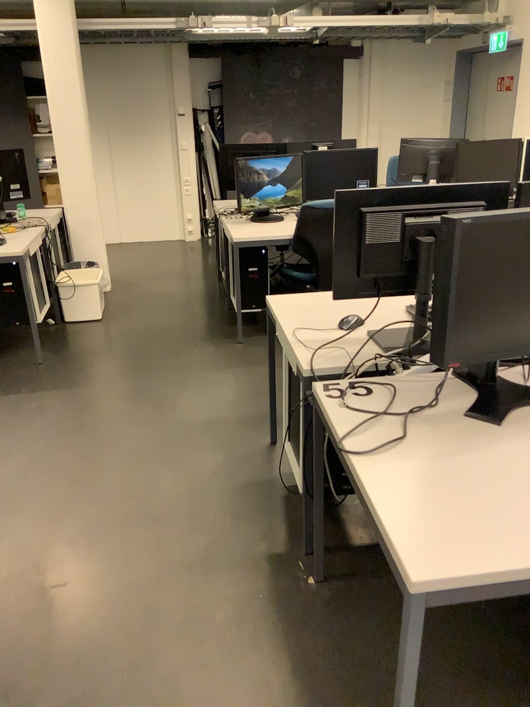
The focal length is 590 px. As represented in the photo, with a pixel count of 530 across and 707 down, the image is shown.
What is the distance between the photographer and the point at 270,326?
268 cm

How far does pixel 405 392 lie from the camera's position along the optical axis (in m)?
1.64

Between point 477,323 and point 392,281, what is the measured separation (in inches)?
20.6

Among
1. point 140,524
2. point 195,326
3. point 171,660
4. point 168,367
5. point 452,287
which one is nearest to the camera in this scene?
point 452,287

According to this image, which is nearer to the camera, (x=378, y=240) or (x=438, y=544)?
(x=438, y=544)

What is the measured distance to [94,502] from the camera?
94.3 inches

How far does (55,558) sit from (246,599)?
0.72 metres

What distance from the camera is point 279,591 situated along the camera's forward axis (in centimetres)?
193

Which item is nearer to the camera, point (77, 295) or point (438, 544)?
point (438, 544)

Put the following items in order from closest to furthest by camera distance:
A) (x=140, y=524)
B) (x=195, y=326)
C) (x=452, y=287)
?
(x=452, y=287) < (x=140, y=524) < (x=195, y=326)

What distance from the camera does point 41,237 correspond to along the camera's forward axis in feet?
13.7

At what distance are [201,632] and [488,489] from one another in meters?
1.04

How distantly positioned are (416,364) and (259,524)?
3.02 ft

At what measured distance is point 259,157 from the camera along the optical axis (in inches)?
162

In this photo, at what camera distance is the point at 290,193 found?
4270 millimetres

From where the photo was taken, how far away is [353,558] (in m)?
2.10

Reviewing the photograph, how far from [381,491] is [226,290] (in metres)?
2.96

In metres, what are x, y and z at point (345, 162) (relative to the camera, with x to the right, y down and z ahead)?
(0.59, -1.34, 4.30)

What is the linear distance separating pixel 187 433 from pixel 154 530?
0.73 m

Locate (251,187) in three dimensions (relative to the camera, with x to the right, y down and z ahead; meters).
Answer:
(-0.09, -1.12, 4.17)

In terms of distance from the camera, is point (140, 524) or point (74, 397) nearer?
point (140, 524)

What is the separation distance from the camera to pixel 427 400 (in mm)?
1592

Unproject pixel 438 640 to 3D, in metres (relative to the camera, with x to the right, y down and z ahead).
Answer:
(0.52, 0.88, 1.75)
